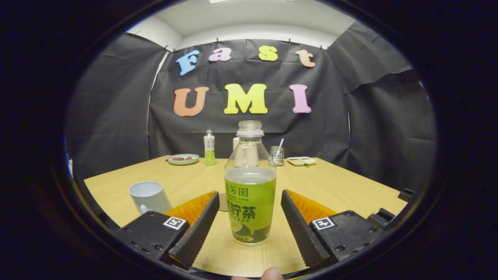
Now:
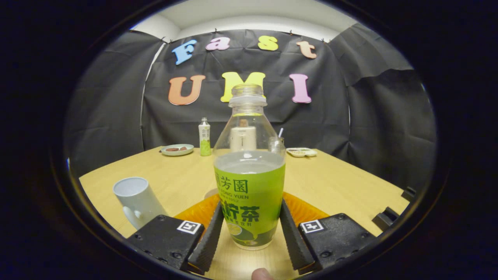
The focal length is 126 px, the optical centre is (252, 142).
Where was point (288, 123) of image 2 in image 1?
[288, 133]
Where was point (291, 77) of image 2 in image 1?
[291, 87]
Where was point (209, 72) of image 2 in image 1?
[212, 83]
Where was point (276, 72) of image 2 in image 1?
[276, 83]
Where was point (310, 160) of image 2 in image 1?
[309, 168]
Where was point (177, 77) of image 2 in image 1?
[181, 88]
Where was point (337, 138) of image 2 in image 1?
[337, 146]
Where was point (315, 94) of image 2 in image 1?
[314, 104]
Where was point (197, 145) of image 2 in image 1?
[203, 155]
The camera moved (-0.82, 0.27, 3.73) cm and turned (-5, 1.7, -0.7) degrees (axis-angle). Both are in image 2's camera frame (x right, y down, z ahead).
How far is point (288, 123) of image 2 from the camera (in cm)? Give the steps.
In image 1: (288, 133)
Lens distortion: small
Corrected for the turn = (288, 133) rotated by (5, -1.7, 0.7) degrees = (284, 122)
Disparity in x = 284 - 288 = -4 px, too small to triangulate
Depth by eye ≈ 87.3 cm
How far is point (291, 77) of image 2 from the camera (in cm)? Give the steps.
In image 1: (291, 87)
Lens distortion: too large to triangulate
Depth by eye ≈ 81.2 cm
